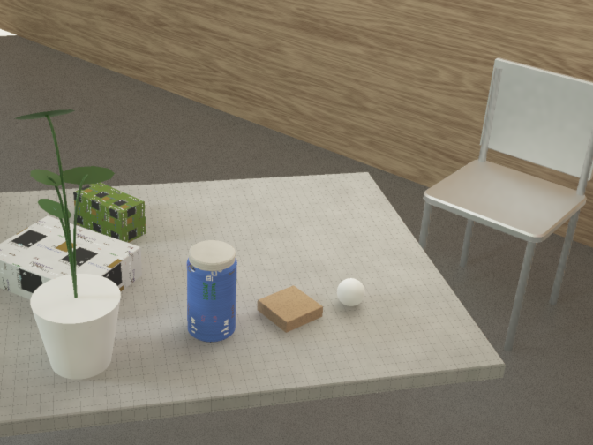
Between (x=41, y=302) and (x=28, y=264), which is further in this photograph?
(x=28, y=264)

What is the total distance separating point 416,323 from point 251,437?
1.144 meters

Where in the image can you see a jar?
(211, 290)

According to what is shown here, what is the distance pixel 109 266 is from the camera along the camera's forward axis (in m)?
1.401

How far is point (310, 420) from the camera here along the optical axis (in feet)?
8.145

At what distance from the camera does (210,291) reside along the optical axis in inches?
50.32

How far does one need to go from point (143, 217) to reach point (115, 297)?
39.6cm

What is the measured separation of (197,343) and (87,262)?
0.247 meters

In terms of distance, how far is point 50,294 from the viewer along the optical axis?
1222 mm

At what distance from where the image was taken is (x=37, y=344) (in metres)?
1.302

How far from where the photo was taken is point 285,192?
1.814 meters

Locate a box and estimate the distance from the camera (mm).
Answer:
(289, 308), 1390 mm

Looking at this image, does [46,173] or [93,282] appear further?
[93,282]

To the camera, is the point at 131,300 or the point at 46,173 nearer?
the point at 46,173

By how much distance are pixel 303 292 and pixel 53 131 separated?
0.531 m

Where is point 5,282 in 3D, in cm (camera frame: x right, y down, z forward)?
(-50.0, 10.2, 141.6)

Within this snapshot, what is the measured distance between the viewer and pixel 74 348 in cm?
119.4

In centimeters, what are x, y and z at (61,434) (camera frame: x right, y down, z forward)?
(-67.6, 61.0, 237.0)

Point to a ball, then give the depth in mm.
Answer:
(350, 292), 1416 mm

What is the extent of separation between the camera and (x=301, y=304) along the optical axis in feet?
4.604
